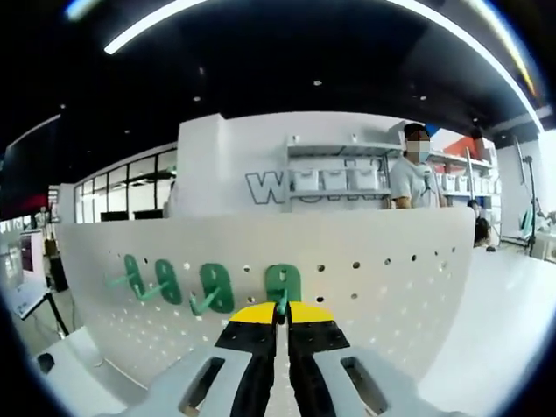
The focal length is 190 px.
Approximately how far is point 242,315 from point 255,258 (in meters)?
0.047

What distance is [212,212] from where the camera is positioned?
2444mm

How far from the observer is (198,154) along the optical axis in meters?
2.449

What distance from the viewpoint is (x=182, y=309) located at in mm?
135

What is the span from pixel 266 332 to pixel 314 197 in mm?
2507

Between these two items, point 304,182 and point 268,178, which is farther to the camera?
point 268,178

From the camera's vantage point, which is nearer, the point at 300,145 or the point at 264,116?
the point at 300,145

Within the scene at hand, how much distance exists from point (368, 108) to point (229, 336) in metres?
3.067

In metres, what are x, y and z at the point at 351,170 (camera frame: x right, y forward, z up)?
(0.798, 1.885, 0.420)

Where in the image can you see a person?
[412,178]

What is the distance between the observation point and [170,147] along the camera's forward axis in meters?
3.222

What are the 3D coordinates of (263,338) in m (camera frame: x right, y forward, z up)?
(-0.007, 0.064, -0.054)

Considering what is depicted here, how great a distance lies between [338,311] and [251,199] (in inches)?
101.40

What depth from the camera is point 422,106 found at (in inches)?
74.45

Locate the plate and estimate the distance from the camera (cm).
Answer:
(383,270), 11.7 cm

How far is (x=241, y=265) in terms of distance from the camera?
0.417 ft

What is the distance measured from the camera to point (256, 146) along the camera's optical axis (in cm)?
263.2

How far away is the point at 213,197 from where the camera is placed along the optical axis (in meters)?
2.437

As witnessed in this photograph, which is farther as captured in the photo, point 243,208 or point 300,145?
point 243,208
